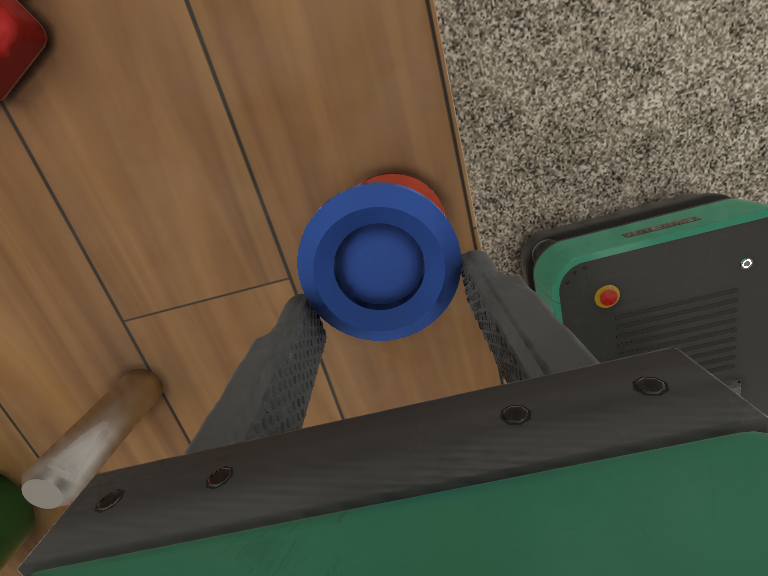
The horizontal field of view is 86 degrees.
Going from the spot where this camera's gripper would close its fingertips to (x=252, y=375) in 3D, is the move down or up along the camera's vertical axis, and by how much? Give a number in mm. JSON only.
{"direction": "down", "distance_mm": 22}

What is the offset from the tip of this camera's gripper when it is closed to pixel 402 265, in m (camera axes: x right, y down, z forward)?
(0.005, -0.014, -0.008)

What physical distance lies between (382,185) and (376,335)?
64 millimetres

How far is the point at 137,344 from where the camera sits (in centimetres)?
28.7

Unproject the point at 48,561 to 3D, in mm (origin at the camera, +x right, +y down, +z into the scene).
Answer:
(-51, 42, 63)

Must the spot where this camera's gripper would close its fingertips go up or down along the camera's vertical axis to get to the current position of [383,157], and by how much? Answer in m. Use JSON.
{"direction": "up", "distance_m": 0.080}

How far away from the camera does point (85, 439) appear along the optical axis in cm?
23.0

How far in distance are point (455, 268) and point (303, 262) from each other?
0.062m

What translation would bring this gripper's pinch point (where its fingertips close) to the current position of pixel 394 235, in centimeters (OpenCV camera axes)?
(0.2, -2.6, -1.3)

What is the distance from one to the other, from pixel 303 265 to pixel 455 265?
0.062 m

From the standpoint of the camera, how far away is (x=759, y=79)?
89.8 centimetres

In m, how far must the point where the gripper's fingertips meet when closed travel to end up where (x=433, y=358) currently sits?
0.119

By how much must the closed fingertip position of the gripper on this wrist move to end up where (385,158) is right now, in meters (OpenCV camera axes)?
(-0.002, -0.080, 0.056)

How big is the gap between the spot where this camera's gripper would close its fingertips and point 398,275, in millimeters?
12

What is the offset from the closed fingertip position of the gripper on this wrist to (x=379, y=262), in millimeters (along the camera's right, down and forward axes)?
(-5, -15, -8)

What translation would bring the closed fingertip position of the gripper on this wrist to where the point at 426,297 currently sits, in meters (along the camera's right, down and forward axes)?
(0.015, 0.000, -0.012)

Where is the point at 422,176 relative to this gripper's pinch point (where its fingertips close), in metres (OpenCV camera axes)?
(0.020, -0.070, 0.060)

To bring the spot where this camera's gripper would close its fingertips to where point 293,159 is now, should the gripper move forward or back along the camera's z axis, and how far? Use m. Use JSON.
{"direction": "forward", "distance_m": 0.057}

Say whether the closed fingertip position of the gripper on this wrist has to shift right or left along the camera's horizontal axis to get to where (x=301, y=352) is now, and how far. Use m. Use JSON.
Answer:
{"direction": "left", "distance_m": 0.033}

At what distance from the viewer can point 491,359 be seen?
0.957ft
